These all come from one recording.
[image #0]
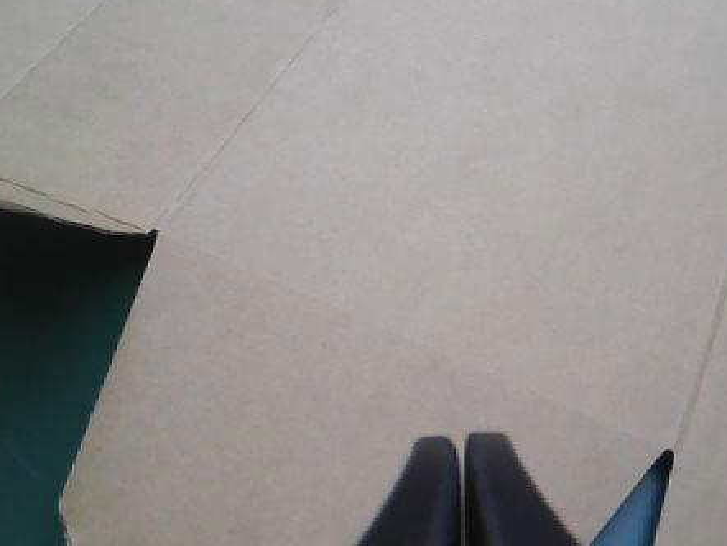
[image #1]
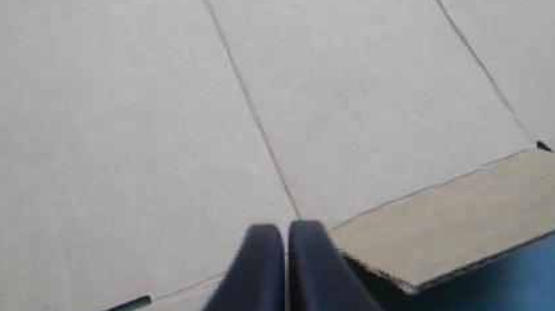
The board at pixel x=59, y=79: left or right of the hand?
I'm going with left.
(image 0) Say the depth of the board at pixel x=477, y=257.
Somewhere near 0.271m.
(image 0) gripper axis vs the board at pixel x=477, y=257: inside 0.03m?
yes
